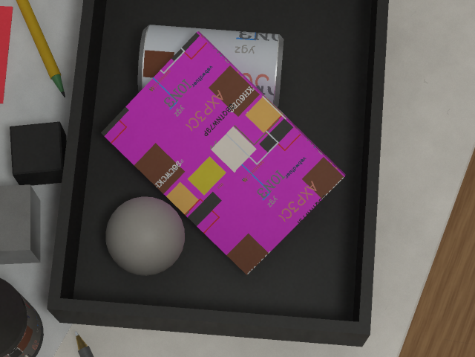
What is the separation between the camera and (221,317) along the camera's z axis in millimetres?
1058

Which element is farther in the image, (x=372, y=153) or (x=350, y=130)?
(x=350, y=130)

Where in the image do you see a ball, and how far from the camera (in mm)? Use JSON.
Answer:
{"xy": [145, 236], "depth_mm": 1082}

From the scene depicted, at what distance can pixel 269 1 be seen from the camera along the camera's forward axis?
120.3 cm

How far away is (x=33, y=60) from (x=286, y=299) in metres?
0.315

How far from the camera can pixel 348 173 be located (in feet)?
3.811

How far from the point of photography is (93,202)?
1.157 m

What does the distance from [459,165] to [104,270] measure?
32.5 centimetres

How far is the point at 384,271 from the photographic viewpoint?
3.752ft

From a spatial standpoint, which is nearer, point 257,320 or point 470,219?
point 257,320

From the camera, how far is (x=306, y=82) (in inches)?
46.58

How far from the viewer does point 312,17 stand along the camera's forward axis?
119.9 cm

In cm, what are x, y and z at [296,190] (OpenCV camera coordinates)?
(5.0, 1.0, 111.2)

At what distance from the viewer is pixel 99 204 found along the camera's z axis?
115.6 centimetres

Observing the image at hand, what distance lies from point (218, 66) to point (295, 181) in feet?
0.382

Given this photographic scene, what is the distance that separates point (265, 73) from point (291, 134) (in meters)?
0.058

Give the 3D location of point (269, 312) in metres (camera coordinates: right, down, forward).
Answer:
(0.027, 0.114, 1.131)

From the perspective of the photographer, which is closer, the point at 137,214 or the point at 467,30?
the point at 137,214
